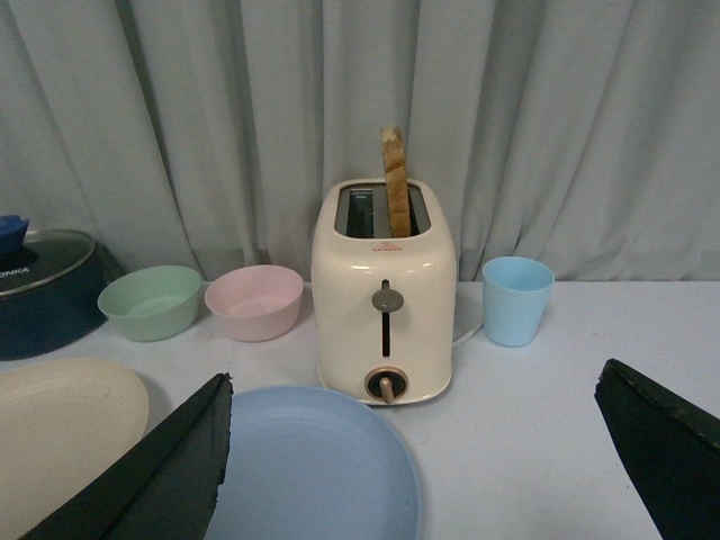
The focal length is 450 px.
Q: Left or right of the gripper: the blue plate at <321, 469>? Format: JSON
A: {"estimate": "left"}
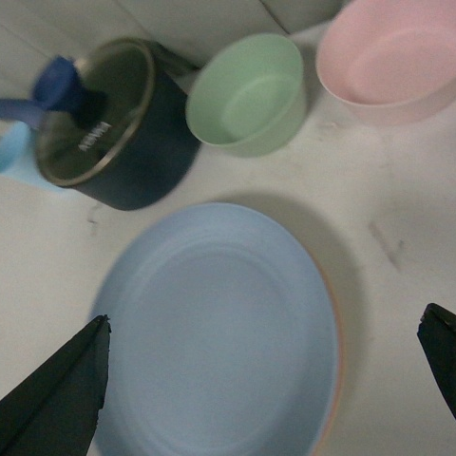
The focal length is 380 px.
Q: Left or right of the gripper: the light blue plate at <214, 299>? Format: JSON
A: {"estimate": "left"}
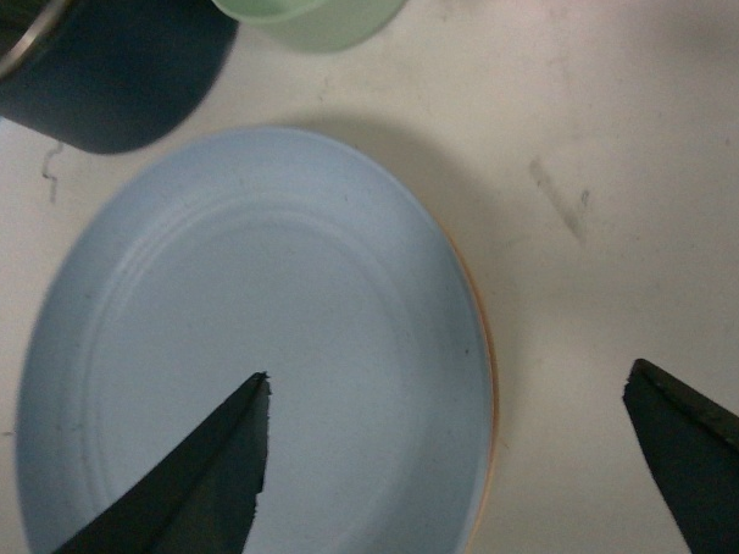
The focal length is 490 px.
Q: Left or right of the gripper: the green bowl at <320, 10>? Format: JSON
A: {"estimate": "left"}
